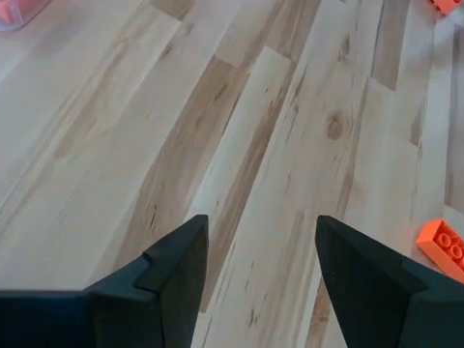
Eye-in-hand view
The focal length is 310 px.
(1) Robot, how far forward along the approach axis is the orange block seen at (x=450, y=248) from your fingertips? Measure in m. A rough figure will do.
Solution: 0.17 meters more.
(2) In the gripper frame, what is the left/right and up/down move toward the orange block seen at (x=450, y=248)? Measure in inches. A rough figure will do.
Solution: Move the gripper 8 inches to the right and 5 inches down.
